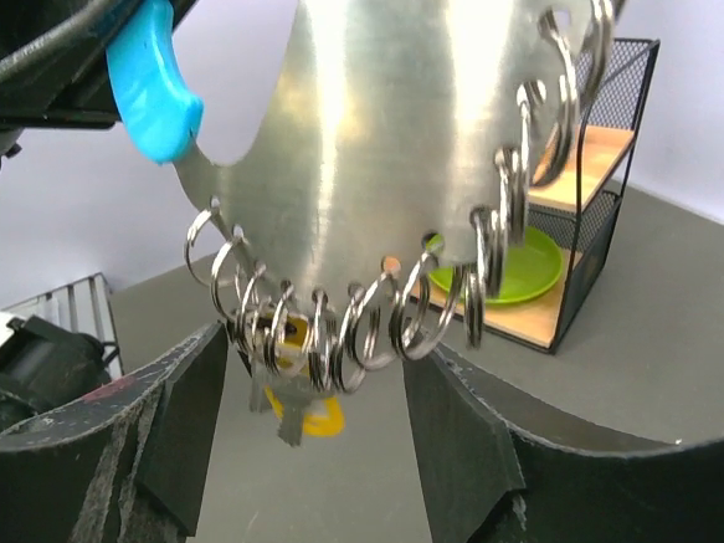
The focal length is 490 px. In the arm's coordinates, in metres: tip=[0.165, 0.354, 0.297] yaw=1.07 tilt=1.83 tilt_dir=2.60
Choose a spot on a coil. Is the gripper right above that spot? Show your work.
Coil: at (333, 347)
Where the gripper would land: below the picture
Gap right in the picture ≈ 0.010 m
Gap up in the picture ≈ -0.040 m, after correcting for the viewing angle (in raw pixels, the point is above the landing spot)
Picture right, in the arm's axes = (cos(yaw), sin(yaw)) = (cos(1.07), sin(1.07)) = (0.480, 0.877)
Picture up, in the arm's axes = (-sin(yaw), cos(yaw)) = (-0.877, 0.480)
Move = gap right · picture right + gap up · picture up = 0.010 · (0.480, 0.877) + (-0.040) · (-0.877, 0.480) = (0.040, -0.010) m
Goal = tip + move = (0.165, 0.354) + (0.040, -0.010) = (0.205, 0.344) m
Length of the move = √(0.040² + (-0.010)²) = 0.041 m
Lined up (within 0.02 m)? 0.041 ≥ 0.02, so no
